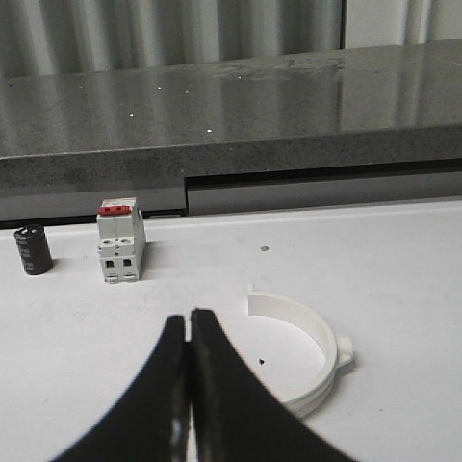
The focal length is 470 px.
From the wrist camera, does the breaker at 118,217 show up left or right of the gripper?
left
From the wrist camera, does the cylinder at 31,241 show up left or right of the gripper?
left
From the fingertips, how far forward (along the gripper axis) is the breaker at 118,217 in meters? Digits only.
0.335
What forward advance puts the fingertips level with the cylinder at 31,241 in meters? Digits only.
0.349
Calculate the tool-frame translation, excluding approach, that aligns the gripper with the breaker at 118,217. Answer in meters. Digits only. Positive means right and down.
(-0.071, 0.089)
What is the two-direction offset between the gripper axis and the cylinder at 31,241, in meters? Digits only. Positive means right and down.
(-0.164, 0.120)
